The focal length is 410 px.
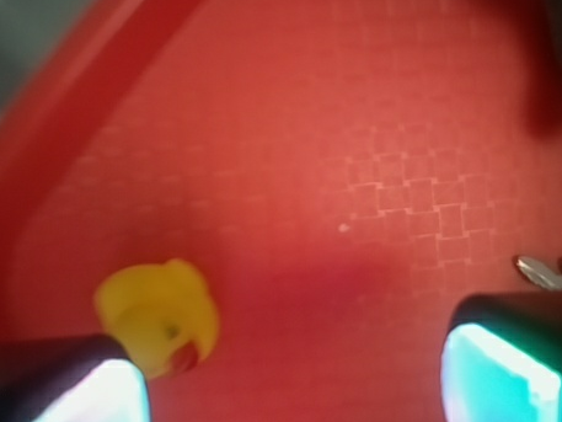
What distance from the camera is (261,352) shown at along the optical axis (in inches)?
4.84

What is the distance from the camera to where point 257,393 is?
12.3 cm

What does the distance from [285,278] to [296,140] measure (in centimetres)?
4.2

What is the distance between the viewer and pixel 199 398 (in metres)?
0.124

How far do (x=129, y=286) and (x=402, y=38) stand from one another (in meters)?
0.107

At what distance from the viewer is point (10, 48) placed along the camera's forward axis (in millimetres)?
129

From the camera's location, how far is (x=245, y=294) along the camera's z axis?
4.84 inches

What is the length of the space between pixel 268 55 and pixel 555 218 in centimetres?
10.2

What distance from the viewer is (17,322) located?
0.410 feet

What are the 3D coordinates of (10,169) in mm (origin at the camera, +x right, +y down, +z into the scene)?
(-74, -12, 110)

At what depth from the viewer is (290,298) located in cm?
12.3

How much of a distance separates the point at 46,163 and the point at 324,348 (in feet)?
0.324

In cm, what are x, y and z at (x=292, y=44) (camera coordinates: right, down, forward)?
(0.3, -5.0, 12.2)

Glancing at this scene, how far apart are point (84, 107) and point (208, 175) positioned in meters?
0.040

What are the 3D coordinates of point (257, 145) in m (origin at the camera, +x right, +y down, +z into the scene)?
(-0.007, -0.020, 0.122)

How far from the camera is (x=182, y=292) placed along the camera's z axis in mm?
112

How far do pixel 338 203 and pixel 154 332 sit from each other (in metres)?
0.063

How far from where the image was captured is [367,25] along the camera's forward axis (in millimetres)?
121
